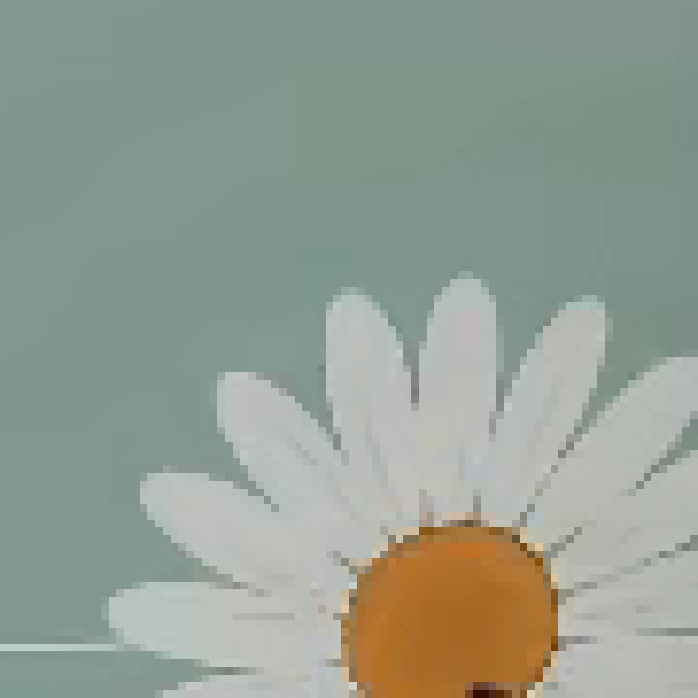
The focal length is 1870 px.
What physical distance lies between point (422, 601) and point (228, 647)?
0.112 feet

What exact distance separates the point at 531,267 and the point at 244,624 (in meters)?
0.076

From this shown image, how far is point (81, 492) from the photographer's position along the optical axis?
0.982ft

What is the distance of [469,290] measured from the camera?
311 mm

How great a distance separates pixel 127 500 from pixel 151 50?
72 millimetres

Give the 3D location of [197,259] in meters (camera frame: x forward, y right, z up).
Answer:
(0.298, -0.024, 0.014)

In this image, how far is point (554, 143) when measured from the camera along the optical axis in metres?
0.310

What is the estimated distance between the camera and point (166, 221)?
29.6cm

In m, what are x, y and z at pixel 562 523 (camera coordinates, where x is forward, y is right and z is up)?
(0.322, 0.037, -0.030)

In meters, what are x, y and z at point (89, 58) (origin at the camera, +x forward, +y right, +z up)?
(0.288, -0.040, 0.045)

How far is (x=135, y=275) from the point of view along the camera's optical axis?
296 mm

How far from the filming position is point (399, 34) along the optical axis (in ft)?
0.984

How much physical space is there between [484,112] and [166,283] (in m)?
0.058

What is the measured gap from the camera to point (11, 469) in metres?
0.296

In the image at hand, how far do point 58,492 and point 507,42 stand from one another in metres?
0.102

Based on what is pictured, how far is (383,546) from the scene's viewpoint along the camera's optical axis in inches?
12.38

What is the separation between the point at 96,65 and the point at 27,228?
0.027m

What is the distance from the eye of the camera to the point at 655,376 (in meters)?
0.322
